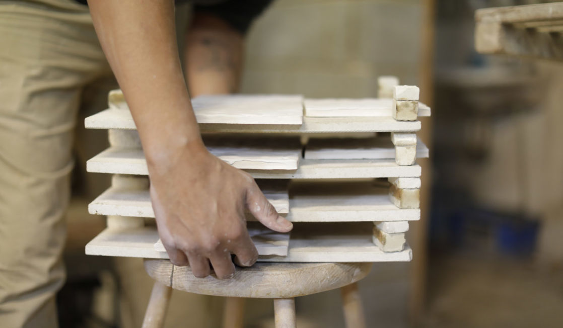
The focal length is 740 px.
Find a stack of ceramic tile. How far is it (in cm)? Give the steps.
Location: (291, 172)
Edge pixels: (88, 169), (418, 166)
Size in the image = √((418 − 88)² + (169 − 166)²) = 330 px
Actual size ≈ 38.6 cm
Distance from the camera = focal length × actual size ÷ size in the image = 740 × 38.6 ÷ 330 = 86.6 cm
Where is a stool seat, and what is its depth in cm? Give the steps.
Location: (261, 279)
Edge pixels: (155, 279), (367, 272)
Size in the image = √((367 − 155)² + (279 − 272)²) = 212 px
Actual size ≈ 24.3 cm
Distance from the camera = focal length × actual size ÷ size in the image = 740 × 24.3 ÷ 212 = 84.8 cm
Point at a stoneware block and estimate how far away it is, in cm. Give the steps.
Location: (130, 181)
Edge pixels: (111, 180), (148, 183)
Size in the image = √((148 − 111)² + (183 − 180)²) = 37 px
Actual size ≈ 4.5 cm
Distance from the camera = focal length × actual size ÷ size in the image = 740 × 4.5 ÷ 37 = 90.0 cm
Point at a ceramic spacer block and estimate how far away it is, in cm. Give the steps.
Location: (124, 223)
Edge pixels: (107, 222), (144, 223)
Size in the image = √((144 − 107)² + (223 − 222)²) = 37 px
Actual size ≈ 4.6 cm
Distance from the camera = focal length × actual size ÷ size in the image = 740 × 4.6 ÷ 37 = 92.0 cm
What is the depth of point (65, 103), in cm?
101.2
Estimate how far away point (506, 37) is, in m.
0.95
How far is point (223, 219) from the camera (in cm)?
77.4
